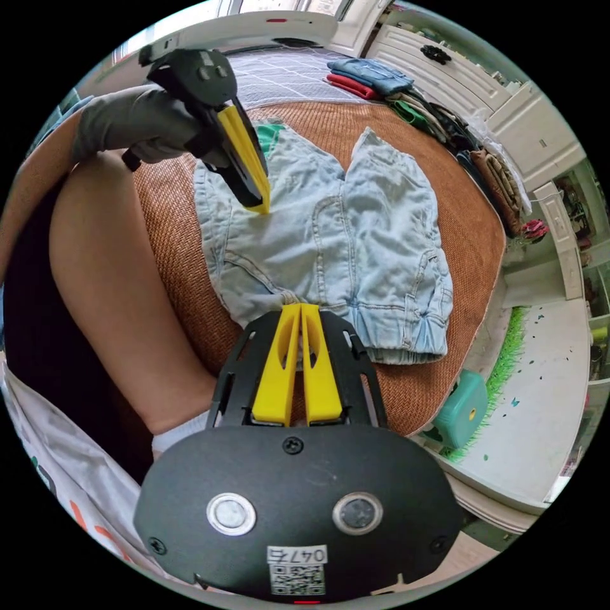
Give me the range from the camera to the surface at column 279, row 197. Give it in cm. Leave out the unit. 19.6
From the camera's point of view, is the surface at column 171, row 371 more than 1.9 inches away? Yes.
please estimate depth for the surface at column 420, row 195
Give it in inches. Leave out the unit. 10.1
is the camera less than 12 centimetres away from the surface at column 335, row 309 No.
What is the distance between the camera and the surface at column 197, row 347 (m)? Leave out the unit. 0.163
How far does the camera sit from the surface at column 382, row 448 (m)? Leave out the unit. 0.042
